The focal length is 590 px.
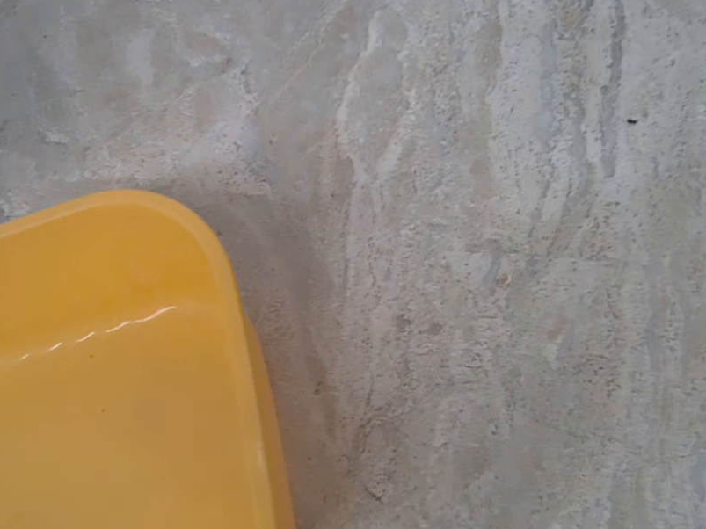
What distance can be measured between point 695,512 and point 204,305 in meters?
0.20

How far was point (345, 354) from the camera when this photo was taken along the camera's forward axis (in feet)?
0.79

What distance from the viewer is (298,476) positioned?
0.22 m

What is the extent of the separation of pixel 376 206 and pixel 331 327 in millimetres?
56

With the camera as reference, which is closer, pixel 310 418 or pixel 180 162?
pixel 310 418

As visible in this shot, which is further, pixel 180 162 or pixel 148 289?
pixel 180 162

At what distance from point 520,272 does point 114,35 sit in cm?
25.8

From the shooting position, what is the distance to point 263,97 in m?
0.30

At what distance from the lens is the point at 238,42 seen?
12.68 inches

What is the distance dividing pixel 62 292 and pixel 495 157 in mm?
193

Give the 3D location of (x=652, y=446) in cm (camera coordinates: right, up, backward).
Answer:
(10.7, -6.1, -20.5)

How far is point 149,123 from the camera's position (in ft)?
1.02

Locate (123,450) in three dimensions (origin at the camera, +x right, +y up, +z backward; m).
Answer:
(-0.094, -0.072, -0.240)

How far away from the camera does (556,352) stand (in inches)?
8.86

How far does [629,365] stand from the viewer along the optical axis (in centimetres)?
21.8

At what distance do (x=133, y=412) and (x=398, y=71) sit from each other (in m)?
0.19

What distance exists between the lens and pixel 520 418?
0.714 ft

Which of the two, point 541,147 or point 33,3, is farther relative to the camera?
point 33,3

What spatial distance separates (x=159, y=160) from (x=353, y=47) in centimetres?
11.0

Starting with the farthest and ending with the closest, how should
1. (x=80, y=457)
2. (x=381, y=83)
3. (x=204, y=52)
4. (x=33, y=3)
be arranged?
(x=33, y=3) > (x=204, y=52) > (x=381, y=83) > (x=80, y=457)

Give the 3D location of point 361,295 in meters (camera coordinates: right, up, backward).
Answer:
(0.004, -0.013, -0.250)

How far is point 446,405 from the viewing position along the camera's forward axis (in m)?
0.23

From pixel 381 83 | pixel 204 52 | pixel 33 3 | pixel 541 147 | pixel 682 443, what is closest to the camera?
pixel 682 443
